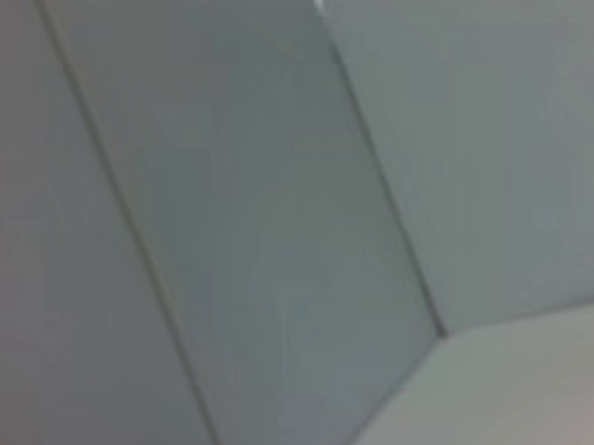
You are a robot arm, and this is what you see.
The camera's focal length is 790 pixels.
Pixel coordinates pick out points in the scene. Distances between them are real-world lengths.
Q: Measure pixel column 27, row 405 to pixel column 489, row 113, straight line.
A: About 570mm.
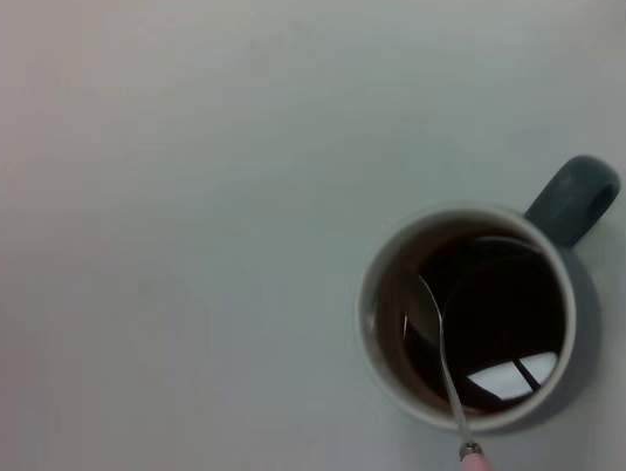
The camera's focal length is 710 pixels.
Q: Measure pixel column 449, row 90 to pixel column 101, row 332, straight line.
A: About 235mm.
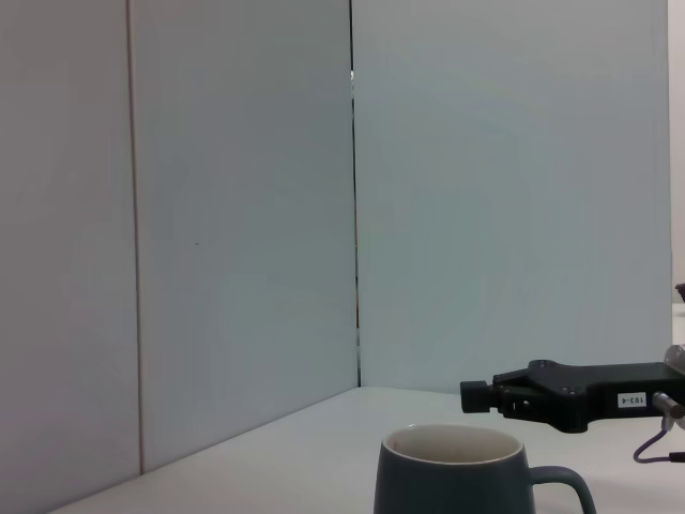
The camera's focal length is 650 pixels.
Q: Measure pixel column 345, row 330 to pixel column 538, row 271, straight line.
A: About 273mm.
